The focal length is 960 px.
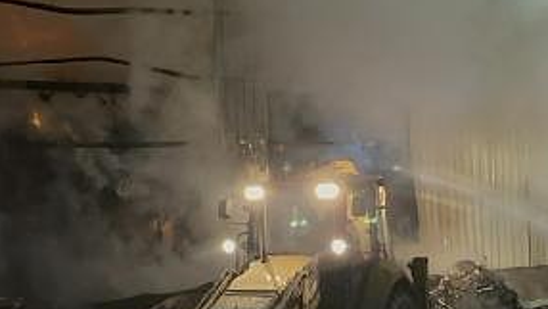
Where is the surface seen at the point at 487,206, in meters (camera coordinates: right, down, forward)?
(3.59, 0.87, 15.90)

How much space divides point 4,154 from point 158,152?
2178 millimetres

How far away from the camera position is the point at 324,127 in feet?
43.6

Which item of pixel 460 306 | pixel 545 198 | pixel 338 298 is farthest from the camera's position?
pixel 545 198

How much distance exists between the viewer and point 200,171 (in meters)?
14.3

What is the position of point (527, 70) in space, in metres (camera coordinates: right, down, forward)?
(3.99, -1.32, 14.95)

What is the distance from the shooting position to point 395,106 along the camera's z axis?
1400cm

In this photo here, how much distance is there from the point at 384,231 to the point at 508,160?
682cm

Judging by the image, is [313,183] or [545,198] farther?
[545,198]

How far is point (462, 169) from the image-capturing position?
1575 centimetres

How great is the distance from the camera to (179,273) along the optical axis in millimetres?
14146

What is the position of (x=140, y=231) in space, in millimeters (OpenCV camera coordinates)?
(-1973, 1141, 14247)

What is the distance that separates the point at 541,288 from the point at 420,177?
8.96 feet

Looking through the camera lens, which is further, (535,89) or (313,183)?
(535,89)

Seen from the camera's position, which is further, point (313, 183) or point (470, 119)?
point (470, 119)

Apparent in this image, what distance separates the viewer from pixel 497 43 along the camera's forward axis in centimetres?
1426

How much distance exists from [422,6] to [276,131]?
2.64m

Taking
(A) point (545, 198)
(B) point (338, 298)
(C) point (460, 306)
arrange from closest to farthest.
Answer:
1. (B) point (338, 298)
2. (C) point (460, 306)
3. (A) point (545, 198)

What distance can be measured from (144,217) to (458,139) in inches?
209

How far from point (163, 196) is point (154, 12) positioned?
2.72m

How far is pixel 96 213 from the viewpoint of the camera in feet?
46.4

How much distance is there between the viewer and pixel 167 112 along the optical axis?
561 inches

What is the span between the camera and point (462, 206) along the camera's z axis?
51.8 feet
